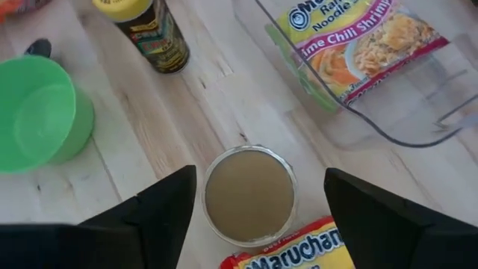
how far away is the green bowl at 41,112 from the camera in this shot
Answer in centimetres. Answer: ~28 cm
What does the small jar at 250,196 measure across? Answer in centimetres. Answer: ~6 cm
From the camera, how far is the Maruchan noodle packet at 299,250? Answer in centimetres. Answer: ~19 cm
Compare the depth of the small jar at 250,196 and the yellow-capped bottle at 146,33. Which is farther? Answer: the yellow-capped bottle
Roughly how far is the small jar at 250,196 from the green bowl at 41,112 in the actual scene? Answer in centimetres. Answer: ~28 cm
